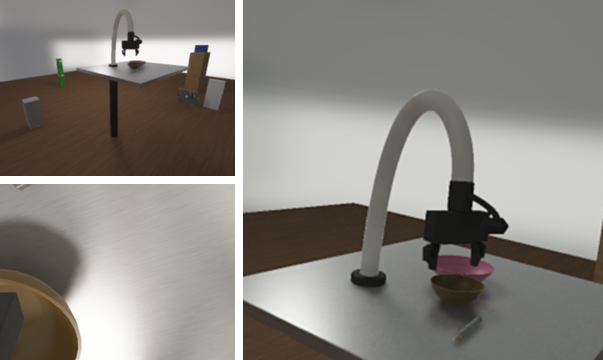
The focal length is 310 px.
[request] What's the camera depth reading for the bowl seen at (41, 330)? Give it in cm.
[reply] 29.6 cm
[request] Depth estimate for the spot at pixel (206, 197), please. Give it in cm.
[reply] 23.0 cm
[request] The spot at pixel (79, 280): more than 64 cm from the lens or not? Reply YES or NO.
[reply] NO
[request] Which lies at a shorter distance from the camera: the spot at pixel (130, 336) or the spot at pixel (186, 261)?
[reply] The spot at pixel (186, 261)
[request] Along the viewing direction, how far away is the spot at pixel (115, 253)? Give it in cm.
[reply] 25.6 cm
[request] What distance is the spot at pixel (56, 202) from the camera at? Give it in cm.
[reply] 22.9 cm
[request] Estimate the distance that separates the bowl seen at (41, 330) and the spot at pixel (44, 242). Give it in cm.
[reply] 9.3 cm
